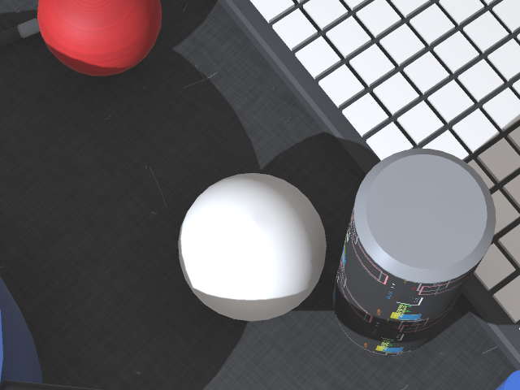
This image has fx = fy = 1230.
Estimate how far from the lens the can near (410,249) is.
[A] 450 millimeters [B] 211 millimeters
[A] 450 millimeters
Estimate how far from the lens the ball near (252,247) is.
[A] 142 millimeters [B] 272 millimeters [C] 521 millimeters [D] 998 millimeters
[C] 521 millimeters
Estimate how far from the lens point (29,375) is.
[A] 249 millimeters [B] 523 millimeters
[B] 523 millimeters
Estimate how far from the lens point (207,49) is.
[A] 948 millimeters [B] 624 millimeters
[B] 624 millimeters
